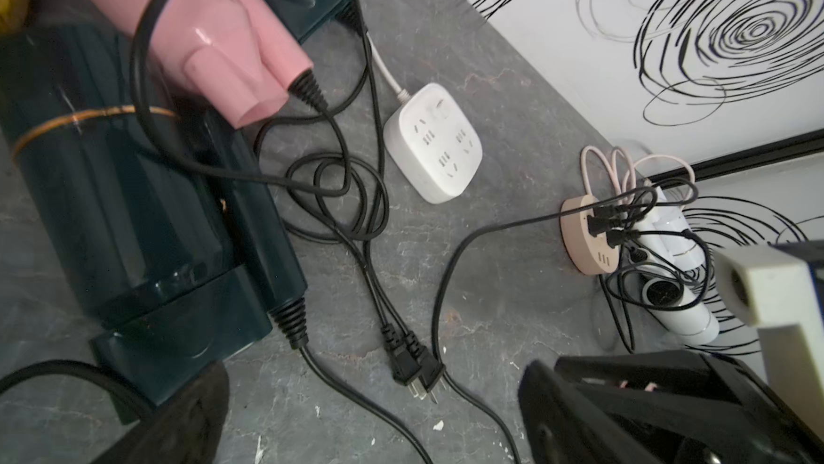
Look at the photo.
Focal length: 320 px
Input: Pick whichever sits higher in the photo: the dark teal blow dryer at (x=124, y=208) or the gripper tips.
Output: the dark teal blow dryer at (x=124, y=208)
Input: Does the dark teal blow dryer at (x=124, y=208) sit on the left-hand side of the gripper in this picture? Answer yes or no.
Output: yes
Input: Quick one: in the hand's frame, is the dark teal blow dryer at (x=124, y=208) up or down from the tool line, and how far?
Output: 2.2 centimetres up
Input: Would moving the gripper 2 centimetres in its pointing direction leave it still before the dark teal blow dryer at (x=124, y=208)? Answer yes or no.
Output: yes
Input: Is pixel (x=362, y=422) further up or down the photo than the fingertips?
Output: down
